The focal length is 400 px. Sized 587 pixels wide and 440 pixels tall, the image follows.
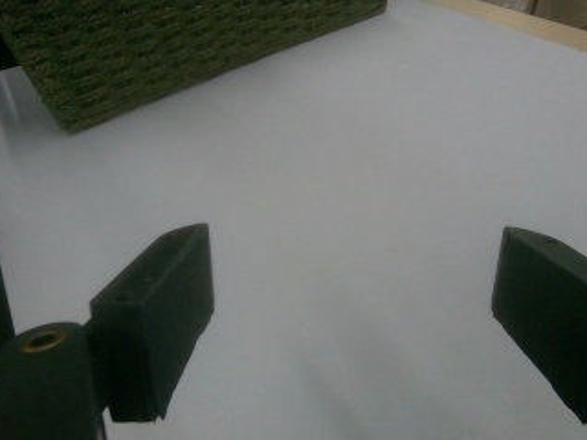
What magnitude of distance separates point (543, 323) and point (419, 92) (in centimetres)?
30.1

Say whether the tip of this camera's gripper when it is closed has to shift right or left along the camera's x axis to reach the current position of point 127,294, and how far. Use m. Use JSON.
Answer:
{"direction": "left", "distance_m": 0.045}

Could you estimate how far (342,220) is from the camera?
24.9cm

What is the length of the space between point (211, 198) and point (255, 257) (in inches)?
2.51

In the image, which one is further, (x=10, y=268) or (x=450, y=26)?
(x=450, y=26)

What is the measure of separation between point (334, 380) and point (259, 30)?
1.116 feet

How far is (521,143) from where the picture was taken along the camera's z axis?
0.913 ft

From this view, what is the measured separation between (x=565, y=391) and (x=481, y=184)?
0.21 metres

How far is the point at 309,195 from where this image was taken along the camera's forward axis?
0.880ft

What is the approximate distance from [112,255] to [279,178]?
4.67 inches

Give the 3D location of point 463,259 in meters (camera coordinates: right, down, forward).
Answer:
(0.095, 0.022, 0.218)

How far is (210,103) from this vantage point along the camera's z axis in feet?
1.19

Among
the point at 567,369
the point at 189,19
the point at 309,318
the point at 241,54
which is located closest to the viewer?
the point at 567,369

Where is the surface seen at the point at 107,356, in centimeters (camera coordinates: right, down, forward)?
(-3.3, 2.4, 7.2)

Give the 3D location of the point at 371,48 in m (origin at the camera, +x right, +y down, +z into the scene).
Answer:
(0.081, -0.176, 0.405)

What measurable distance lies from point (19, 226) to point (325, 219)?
0.21 m

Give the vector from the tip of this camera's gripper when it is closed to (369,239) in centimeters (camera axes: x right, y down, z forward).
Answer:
(3.0, 0.3, 12.5)

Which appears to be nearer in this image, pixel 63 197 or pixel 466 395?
pixel 466 395

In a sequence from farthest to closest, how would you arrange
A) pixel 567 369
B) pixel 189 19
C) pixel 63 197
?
pixel 189 19, pixel 63 197, pixel 567 369

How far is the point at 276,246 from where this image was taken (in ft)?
0.80

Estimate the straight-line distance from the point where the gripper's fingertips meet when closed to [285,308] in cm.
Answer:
11.0

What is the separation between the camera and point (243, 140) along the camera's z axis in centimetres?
32.0

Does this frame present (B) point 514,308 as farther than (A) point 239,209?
No

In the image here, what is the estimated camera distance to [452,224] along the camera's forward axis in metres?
0.24

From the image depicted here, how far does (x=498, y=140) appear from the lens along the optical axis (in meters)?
0.28

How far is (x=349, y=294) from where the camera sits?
21.3 cm

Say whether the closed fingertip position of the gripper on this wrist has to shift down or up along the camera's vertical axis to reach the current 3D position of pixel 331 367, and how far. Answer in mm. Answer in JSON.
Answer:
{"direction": "down", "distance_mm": 61}
